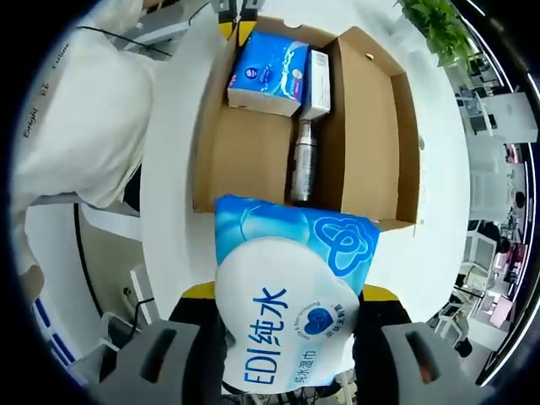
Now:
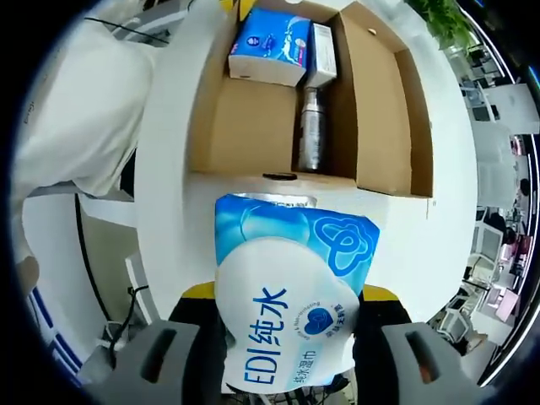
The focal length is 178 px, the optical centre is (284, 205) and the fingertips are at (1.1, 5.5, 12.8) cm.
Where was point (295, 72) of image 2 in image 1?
[291, 105]
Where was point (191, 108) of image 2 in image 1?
[191, 136]
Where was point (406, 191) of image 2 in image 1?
[391, 217]
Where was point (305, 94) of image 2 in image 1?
[300, 125]
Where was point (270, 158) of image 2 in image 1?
[265, 189]
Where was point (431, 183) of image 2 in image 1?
[416, 209]
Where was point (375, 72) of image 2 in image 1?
[368, 103]
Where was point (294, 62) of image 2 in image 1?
[289, 96]
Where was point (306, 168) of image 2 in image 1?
[297, 200]
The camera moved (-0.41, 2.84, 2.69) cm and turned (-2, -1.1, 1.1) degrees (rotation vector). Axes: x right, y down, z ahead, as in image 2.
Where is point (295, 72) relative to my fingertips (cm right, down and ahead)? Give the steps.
In image 1: (291, 105)
Lens distortion: too large to triangulate
Estimated depth ~ 18.2 cm
Right of the camera ~ 1.4 cm
Down from the camera ~ -17.3 cm
Offset = (right, down, depth) - fingertips = (1.4, -17.3, 18.2) - (1.1, 5.5, 12.8) = (0.3, -22.8, 5.4) cm
If I closed now, would that point be between the fingertips? no
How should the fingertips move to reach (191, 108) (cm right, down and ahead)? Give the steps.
In image 1: (191, 136)
Lens distortion: too large to triangulate
Estimated depth ~ 19.5 cm
Right of the camera ~ -13.0 cm
Down from the camera ~ -13.5 cm
Offset = (right, down, depth) - fingertips = (-13.0, -13.5, 19.5) - (1.1, 5.5, 12.8) = (-14.1, -19.0, 6.7) cm
If I closed now, would that point be between the fingertips? no
